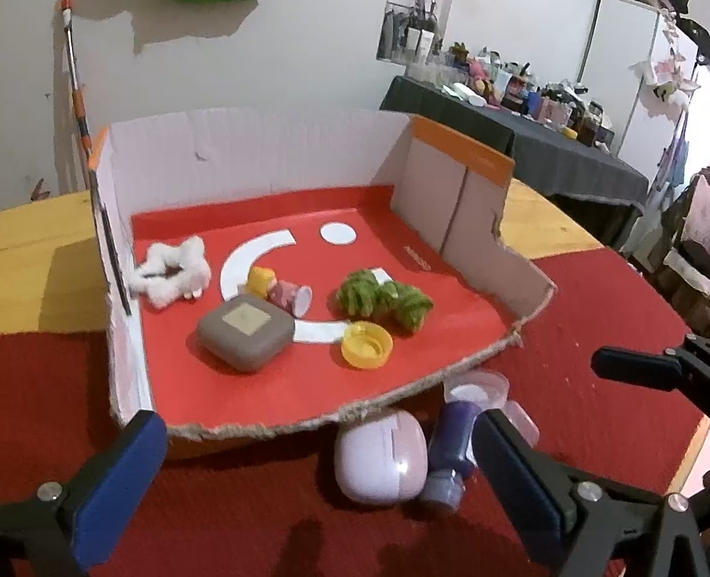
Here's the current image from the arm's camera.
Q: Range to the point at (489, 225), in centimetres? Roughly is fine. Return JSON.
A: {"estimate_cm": 29}
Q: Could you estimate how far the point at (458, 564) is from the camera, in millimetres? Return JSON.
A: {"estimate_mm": 140}
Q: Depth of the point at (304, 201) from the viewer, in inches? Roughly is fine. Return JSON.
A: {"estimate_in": 13}
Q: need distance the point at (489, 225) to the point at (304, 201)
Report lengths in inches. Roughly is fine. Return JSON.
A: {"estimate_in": 7}
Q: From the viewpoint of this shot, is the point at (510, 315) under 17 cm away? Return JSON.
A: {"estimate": false}
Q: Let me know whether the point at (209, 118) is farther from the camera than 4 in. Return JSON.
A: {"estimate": true}
